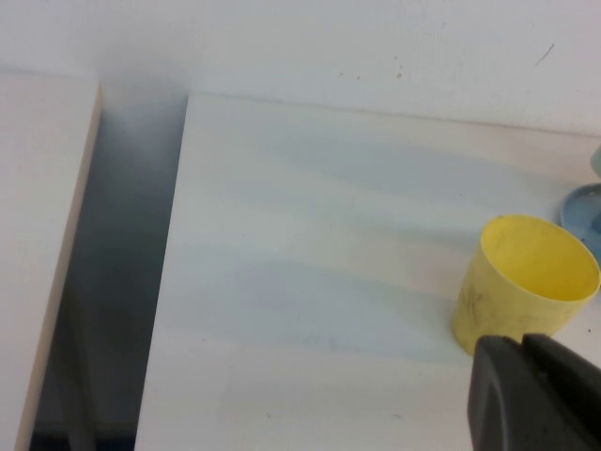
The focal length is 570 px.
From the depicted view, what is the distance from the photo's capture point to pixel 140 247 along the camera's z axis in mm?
737

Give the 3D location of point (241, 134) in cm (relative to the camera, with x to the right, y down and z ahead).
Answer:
(-5.3, -9.5, 54.9)

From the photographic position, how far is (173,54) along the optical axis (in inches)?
21.84

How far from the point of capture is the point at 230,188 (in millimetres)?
492

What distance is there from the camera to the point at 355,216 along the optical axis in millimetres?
489

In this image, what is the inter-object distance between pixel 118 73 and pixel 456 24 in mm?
332

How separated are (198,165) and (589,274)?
1.053 ft

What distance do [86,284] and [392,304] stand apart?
0.508m

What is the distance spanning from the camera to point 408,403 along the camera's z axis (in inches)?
14.49

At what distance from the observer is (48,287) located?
0.394 metres

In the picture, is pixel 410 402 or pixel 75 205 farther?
pixel 75 205

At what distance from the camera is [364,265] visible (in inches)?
17.70

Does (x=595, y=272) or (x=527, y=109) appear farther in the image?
(x=527, y=109)

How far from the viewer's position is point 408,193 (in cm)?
52.3

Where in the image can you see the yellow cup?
(526, 281)

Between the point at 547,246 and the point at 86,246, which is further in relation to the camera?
the point at 86,246

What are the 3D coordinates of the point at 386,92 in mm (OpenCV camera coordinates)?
(93, -147, 593)

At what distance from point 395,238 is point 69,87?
0.352m
